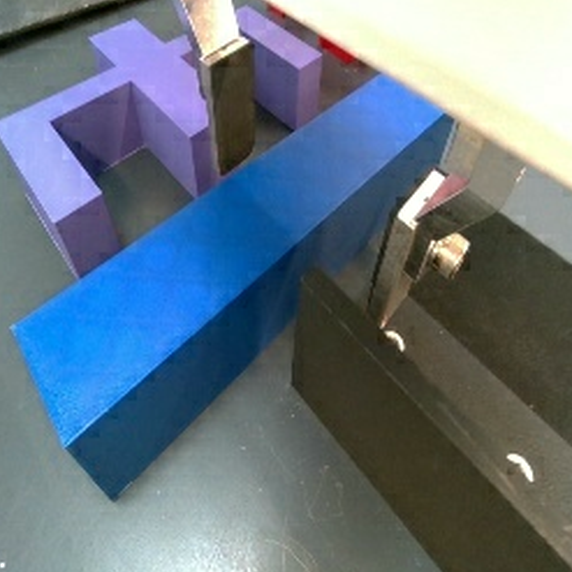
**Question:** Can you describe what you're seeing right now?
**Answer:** Two metal gripper fingers are on either side of a long blue block on a dark grey surface, with branching purple shapes behind it, a bit of red at the top and a black fixture on the right.

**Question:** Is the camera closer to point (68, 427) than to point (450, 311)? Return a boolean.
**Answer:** True

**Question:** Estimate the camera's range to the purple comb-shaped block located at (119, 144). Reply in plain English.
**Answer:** In this image, the depth of the purple comb-shaped block located at (119, 144) is roughly 8 inches.

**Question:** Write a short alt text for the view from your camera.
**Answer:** A robot gripper reaches over a long blue block, with a purple block and a black fixture nearby on a grey surface.

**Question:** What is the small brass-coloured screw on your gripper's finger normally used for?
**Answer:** Fastening parts together

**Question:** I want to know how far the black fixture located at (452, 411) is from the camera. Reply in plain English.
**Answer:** The scene depth at the black fixture located at (452, 411) is 3 inches.

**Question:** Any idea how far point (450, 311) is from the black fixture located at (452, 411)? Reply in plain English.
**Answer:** The straight-line distance between point (450, 311) and the black fixture located at (452, 411) is 3 inches.

